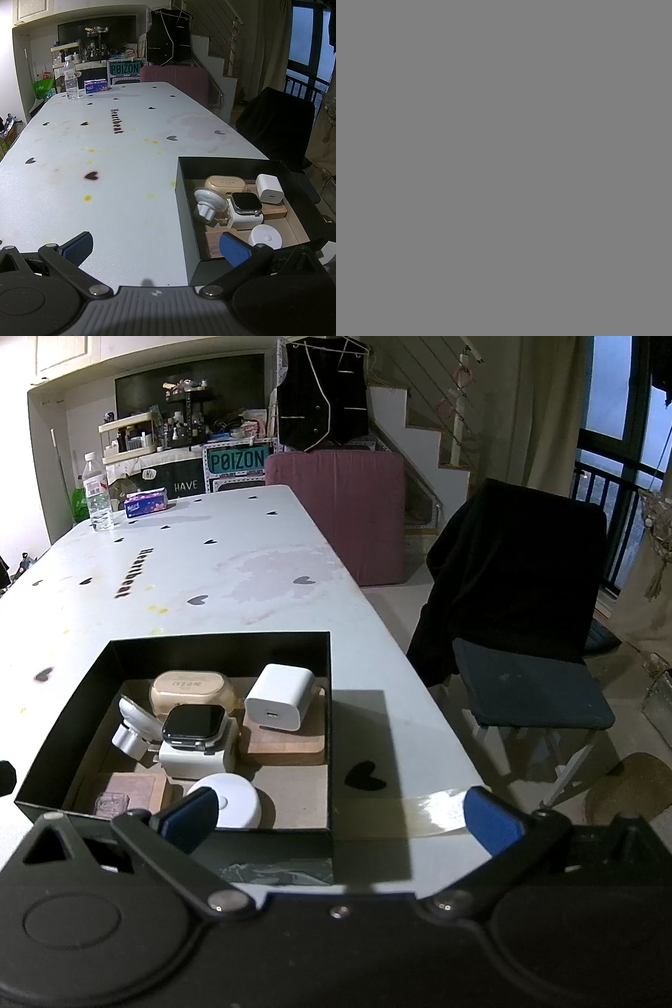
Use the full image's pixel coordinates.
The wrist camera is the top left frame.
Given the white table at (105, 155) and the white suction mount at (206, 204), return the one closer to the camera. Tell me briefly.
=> The white suction mount sits closer.
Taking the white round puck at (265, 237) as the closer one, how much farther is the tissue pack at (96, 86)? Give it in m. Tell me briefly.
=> That's about 0.652 m.
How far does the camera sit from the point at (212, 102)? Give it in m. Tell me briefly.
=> About 2.298 m.
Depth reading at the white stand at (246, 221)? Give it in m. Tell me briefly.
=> Depth: 0.251 m.
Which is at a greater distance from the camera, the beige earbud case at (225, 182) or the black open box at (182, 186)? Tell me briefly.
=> That's the beige earbud case.
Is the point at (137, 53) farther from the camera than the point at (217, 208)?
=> yes
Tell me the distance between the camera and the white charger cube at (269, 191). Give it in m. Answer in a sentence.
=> The camera is 0.276 m from the white charger cube at (269, 191).
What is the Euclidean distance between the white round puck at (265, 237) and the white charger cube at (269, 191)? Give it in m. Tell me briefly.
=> Looks like 0.075 m.
